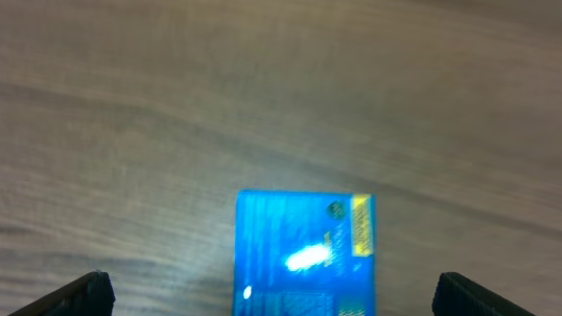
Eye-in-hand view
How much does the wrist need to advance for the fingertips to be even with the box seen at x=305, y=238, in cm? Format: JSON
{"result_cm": 8.8}
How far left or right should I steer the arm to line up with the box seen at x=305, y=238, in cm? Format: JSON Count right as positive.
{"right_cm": 2.1}
